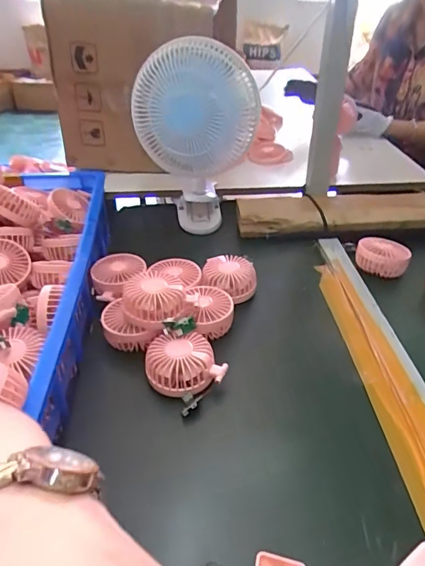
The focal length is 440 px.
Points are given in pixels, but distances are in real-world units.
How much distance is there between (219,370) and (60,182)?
557 millimetres

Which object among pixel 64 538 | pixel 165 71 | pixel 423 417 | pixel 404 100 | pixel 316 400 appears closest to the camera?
pixel 64 538

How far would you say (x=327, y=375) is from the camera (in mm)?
578

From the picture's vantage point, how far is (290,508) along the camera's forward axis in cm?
51.4

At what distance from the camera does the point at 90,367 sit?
61.3 centimetres

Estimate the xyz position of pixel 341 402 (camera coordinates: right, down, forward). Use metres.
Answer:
(0.158, 0.146, 0.542)

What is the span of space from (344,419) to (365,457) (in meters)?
0.046

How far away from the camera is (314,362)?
60.8cm

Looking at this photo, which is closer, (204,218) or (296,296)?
(296,296)

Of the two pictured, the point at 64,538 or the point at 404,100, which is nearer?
the point at 64,538

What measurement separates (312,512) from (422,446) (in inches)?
5.74

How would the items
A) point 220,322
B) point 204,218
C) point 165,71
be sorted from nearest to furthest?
point 220,322
point 165,71
point 204,218

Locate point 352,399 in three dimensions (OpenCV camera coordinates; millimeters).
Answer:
(173, 144, 544)

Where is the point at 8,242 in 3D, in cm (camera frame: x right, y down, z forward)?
(-31.7, -6.3, 68.7)

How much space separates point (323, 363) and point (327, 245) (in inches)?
11.70

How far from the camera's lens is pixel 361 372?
585mm

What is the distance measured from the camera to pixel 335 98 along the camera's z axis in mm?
756

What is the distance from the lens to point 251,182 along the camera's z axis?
1.020 m

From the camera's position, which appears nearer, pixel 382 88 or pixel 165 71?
pixel 165 71

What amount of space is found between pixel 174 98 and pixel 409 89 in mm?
754

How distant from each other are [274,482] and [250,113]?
0.544 m

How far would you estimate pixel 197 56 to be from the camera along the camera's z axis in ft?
2.102

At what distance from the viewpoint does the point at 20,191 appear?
0.850 meters
